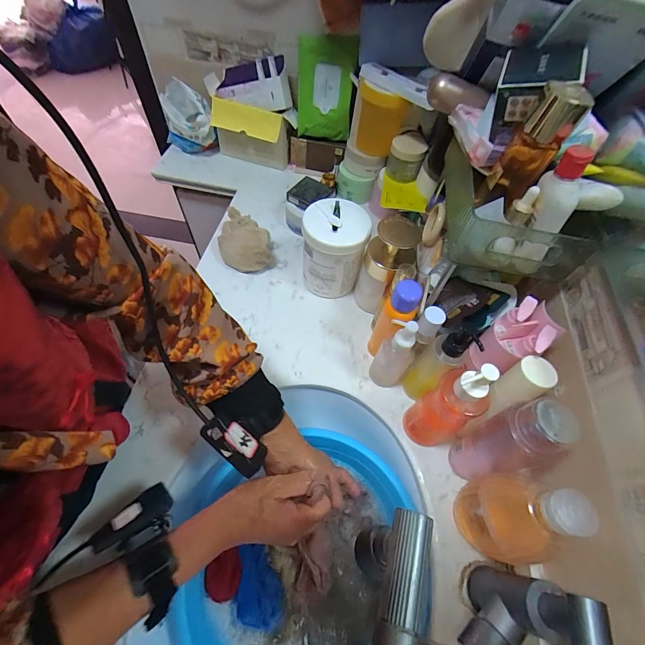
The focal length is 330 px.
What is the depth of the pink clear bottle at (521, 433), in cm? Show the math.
Opposite edges: (455, 474), (574, 415)
Actual size ≈ 15.6 cm
Size in the image = √((574 − 455)² + (474 − 415)²) = 133 px
Distance from the camera = focal length × actual size ÷ size in the image = 330 × 15.6 ÷ 133 = 38.7 cm
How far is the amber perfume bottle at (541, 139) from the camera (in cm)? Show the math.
Opposite edges: (585, 87), (504, 210)
Actual size ≈ 15.8 cm
Size in the image = √((585 − 504)² + (210 − 87)²) = 147 px
Distance from the camera = focal length × actual size ÷ size in the image = 330 × 15.8 ÷ 147 = 35.5 cm
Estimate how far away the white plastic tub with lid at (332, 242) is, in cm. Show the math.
Opposite edges: (334, 197), (334, 299)
Actual size ≈ 17.5 cm
Size in the image = 299 − 197 = 102 px
Distance from the camera = focal length × actual size ÷ size in the image = 330 × 17.5 ÷ 102 = 56.6 cm
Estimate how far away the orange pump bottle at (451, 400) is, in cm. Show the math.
Opposite edges: (408, 437), (496, 367)
Actual size ≈ 14.0 cm
Size in the image = √((496 − 408)² + (437 − 367)²) = 112 px
Distance from the camera = focal length × actual size ÷ size in the image = 330 × 14.0 ÷ 112 = 41.2 cm
